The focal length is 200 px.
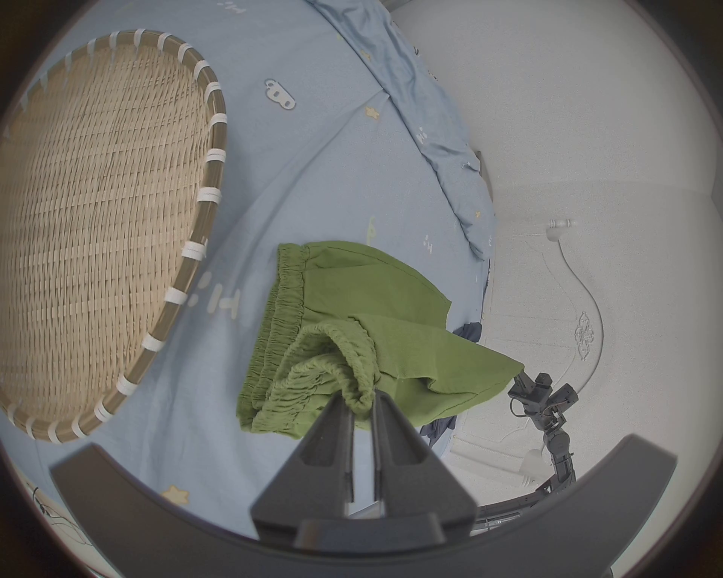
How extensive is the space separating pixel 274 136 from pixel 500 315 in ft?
3.813

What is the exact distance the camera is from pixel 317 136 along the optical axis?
8.41 inches

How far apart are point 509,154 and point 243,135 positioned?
171.8cm

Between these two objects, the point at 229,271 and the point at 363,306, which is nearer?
the point at 229,271

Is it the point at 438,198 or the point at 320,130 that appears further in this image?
the point at 438,198

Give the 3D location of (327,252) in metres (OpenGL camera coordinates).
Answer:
(-0.040, 0.044, -0.229)

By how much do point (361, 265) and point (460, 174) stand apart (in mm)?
509

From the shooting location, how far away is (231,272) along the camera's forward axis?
0.519 feet

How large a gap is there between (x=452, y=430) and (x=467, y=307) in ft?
1.967

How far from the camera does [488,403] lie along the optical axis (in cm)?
74.6

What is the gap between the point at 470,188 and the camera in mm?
572

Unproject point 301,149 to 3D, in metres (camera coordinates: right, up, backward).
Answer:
(-0.073, 0.171, -0.200)

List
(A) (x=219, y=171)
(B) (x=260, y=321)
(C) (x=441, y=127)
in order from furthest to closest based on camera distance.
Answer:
(C) (x=441, y=127)
(B) (x=260, y=321)
(A) (x=219, y=171)

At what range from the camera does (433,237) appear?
0.470 metres

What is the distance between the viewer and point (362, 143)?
0.276m

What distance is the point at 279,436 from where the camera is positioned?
7.57 inches

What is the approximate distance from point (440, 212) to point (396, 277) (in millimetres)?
316

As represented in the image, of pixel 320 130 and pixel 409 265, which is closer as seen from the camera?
pixel 320 130

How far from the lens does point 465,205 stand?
58.1 centimetres

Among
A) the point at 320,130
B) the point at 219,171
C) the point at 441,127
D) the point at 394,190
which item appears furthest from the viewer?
the point at 441,127

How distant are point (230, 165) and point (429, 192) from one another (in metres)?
0.452

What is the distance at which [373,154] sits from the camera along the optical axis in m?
0.297

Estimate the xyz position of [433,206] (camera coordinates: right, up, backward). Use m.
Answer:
(0.187, 0.218, -0.470)
